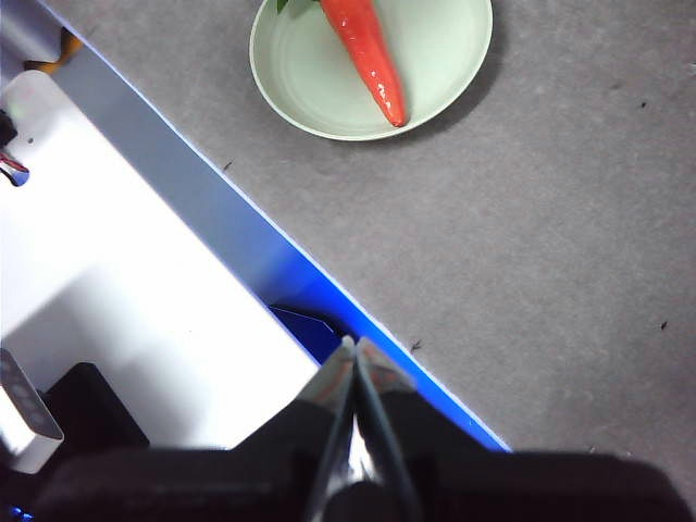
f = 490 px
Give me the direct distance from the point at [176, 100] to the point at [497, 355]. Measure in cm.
The distance is about 35.1 cm.
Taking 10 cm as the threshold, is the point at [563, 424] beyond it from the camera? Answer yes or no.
Yes.
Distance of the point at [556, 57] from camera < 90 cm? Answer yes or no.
Yes.
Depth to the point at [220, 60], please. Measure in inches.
Approximately 17.7 in.
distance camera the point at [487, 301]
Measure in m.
It's 0.350 m away.
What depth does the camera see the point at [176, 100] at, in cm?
Roughly 44.6 cm from the viewpoint.
